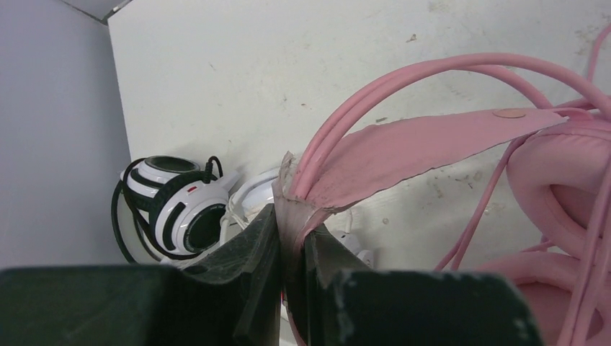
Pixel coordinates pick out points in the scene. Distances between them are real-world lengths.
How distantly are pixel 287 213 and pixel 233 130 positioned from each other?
328 mm

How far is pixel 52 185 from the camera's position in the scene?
0.426 metres

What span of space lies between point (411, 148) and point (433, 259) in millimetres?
227

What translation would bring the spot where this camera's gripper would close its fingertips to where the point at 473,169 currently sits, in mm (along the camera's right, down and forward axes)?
(171, -24, 153)

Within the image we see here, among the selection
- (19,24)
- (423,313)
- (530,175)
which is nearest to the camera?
(423,313)

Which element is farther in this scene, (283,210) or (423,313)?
(283,210)

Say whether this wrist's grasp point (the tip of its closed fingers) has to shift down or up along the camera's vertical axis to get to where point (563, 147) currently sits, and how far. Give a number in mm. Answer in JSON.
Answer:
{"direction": "up", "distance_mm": 31}

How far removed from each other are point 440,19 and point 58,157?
529 millimetres

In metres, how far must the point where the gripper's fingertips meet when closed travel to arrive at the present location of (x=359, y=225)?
0.210

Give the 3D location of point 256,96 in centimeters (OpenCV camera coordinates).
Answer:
(-6.3, -10.6, 41.2)

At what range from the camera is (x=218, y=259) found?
82 millimetres

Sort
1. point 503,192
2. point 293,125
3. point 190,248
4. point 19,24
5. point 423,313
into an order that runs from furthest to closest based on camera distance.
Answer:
point 19,24 > point 293,125 > point 190,248 > point 503,192 > point 423,313

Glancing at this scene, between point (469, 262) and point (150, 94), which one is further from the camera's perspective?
point (150, 94)

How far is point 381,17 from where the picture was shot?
34.9 centimetres

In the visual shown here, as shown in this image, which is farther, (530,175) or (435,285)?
(530,175)

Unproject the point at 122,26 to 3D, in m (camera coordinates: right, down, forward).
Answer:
(-0.315, -0.261, 0.534)

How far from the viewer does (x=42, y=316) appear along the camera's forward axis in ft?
0.103

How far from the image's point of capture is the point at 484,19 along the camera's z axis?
1.002ft

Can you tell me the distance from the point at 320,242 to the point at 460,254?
25.4 centimetres

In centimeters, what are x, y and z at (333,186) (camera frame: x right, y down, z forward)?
(1.1, 0.4, 11.8)

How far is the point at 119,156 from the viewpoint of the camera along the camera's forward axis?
531 mm

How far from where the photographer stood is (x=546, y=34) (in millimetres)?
284

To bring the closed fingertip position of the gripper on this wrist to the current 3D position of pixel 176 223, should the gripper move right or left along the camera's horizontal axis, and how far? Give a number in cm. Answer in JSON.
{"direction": "left", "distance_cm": 13.2}

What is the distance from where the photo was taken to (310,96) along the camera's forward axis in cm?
37.9

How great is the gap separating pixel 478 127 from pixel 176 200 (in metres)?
0.297

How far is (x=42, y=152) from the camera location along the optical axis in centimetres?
42.8
